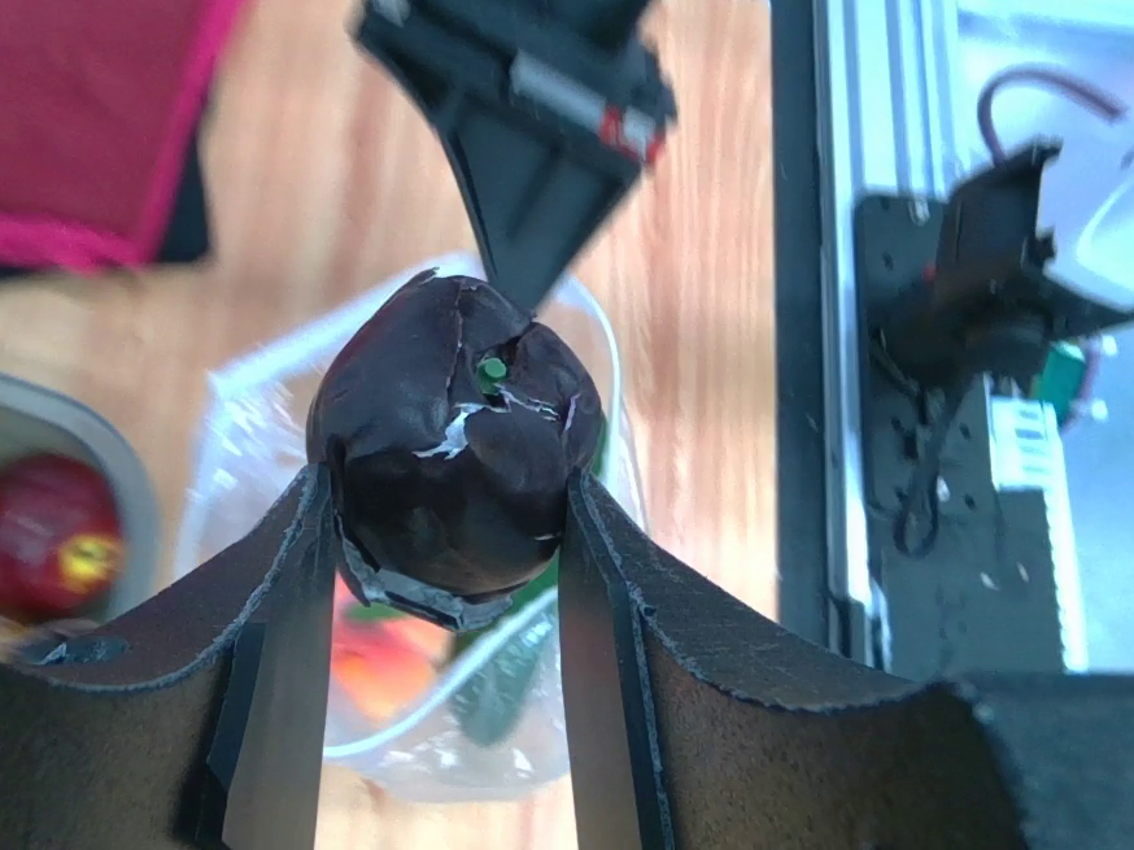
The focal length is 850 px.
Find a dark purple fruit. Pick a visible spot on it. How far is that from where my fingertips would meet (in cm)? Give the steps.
Where the fingertips would meet: pixel (453, 498), depth ≈ 14.9 cm
Dark purple fruit: pixel (454, 417), depth ≈ 13.5 cm
Forward = object depth - fingertip depth = 13.5 - 14.9 = -1.4 cm
Right of the fingertips ≈ 0.0 cm
Down from the fingertips ≈ -1.5 cm
Straight-line distance = sqrt(forward^2 + right^2 + down^2) = sqrt((-1.4)^2 + 0.0^2 + (-1.5)^2) = 2.1 cm
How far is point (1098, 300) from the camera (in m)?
0.35
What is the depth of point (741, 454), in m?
0.47
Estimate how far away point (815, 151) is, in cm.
53.9
